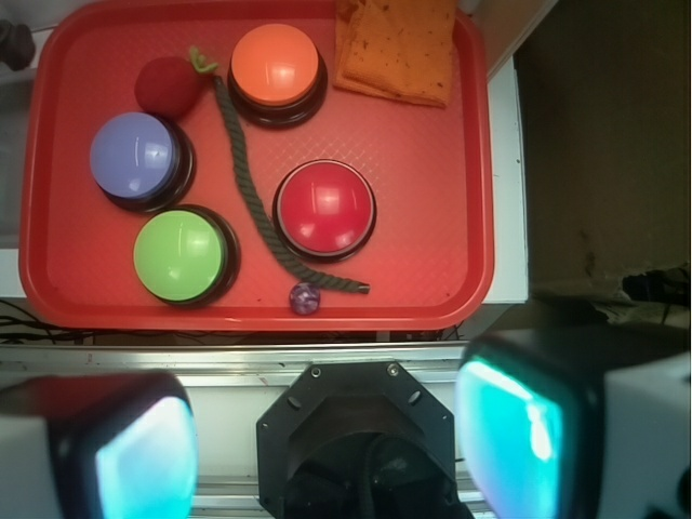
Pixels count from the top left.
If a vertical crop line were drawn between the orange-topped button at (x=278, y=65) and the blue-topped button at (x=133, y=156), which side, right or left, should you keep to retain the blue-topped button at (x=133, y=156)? left
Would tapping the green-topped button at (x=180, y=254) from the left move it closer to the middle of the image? yes
